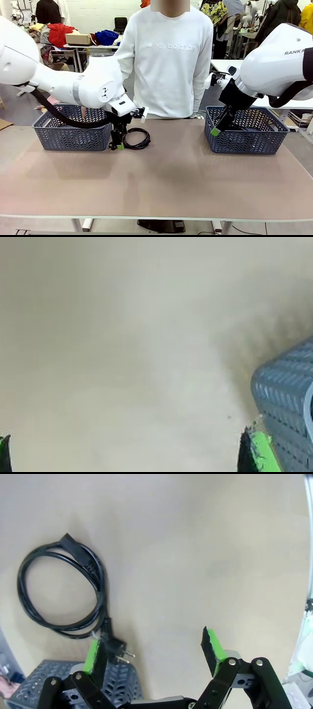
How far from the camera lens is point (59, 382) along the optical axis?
1.159ft

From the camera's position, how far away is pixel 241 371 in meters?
0.374

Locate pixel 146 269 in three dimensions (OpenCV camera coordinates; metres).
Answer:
(-0.009, -0.072, 0.355)

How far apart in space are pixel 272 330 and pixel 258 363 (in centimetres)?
3.2

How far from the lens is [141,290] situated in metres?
0.356

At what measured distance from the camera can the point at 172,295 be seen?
360 millimetres

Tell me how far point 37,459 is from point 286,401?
21.4 cm

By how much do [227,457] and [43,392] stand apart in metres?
0.174

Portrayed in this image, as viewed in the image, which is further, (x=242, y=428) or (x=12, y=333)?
(x=242, y=428)

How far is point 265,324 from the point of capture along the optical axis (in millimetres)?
373

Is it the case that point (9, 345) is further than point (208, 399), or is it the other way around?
point (208, 399)

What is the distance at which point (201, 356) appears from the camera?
36.8 centimetres

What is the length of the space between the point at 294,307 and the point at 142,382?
0.154 meters

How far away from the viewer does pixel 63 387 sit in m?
0.354

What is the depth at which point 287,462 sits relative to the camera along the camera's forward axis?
356 millimetres

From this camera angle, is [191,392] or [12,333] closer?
[12,333]

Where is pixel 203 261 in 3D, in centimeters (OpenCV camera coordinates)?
(4.1, -8.0, 36.1)

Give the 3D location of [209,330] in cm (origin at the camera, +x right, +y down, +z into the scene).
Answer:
(4.6, -2.0, 36.7)

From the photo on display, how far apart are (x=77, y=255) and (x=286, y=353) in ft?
0.664

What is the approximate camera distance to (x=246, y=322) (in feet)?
1.217

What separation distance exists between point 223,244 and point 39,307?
0.168 m
